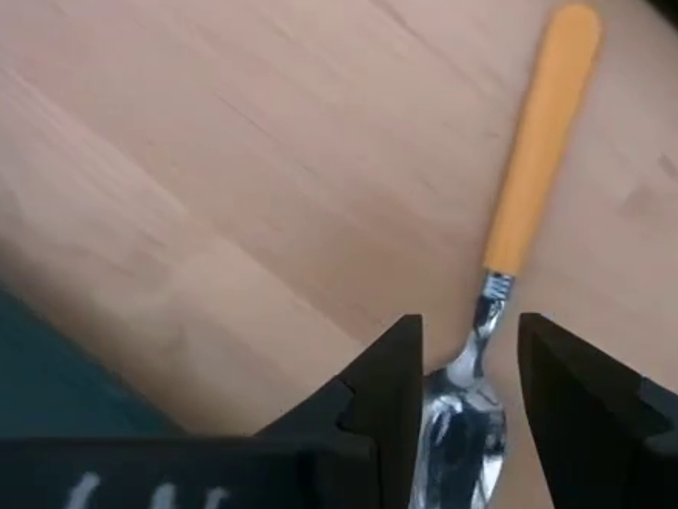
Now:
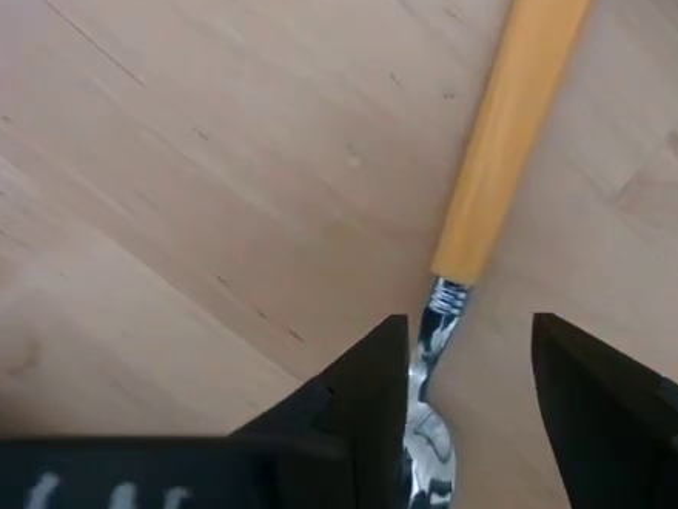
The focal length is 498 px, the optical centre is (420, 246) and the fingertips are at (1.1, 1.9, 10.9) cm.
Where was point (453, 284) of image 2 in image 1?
[500, 275]
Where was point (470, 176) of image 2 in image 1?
[510, 194]
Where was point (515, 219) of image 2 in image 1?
[545, 225]
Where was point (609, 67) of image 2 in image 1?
[610, 110]
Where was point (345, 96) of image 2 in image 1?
[413, 138]
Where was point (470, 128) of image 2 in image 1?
[508, 159]
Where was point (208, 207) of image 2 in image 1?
[313, 224]
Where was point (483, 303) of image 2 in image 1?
[523, 291]
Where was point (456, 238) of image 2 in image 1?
[501, 240]
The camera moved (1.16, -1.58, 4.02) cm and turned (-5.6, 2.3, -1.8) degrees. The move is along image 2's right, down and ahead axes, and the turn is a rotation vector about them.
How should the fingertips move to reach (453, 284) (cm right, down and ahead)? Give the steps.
Match in image 1: (500, 275)
Lens distortion: small
Without the rotation = (500, 275) rotated by (5.6, -2.3, 1.8) degrees = (479, 228)
Parallax in y = 228 - 284 = -56 px
Pixels from centre = 228 - 246 = -18 px
Depth = (focal length · move down - pixels from centre · move ahead) / parallax = (498 · (-1.58) - (-18) · 4.02) / (-56) = (-786.84 - (-72.36)) / (-56) = -714.48 / (-56) = 12.8 cm
Right of the camera = (x - centre x) · depth / focal length = (453 - 420) · 12.8 / 498 = 0.8 cm
Down from the camera = (y - centre y) · depth / focal length = (284 - 246) · 12.8 / 498 = 1.0 cm
Offset = (right, down, depth) - fingertips = (0.8, 1.0, 12.8) - (1.1, 1.9, 10.9) = (-0.3, -0.9, 1.9) cm
If I closed now, would that point be between the fingertips? no
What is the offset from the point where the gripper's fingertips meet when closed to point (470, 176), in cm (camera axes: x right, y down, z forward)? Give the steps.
Match in image 1: (510, 194)
Lens distortion: small
Without the rotation = (510, 194) rotated by (5.6, -2.3, 1.8) degrees = (493, 147)
Parallax in y = 147 - 176 = -29 px
Pixels from centre = 147 - 246 = -99 px
Depth = (focal length · move down - pixels from centre · move ahead) / parallax = (498 · (-1.58) - (-99) · 4.02) / (-29) = (-786.84 - (-397.98)) / (-29) = -388.86 / (-29) = 13.4 cm
Right of the camera = (x - centre x) · depth / focal length = (470 - 420) · 13.4 / 498 = 1.3 cm
Down from the camera = (y - centre y) · depth / focal length = (176 - 246) · 13.4 / 498 = -1.9 cm
Offset = (right, down, depth) - fingertips = (1.3, -1.9, 13.4) - (1.1, 1.9, 10.9) = (0.2, -3.8, 2.5) cm
If I closed now, would that point be between the fingertips? no
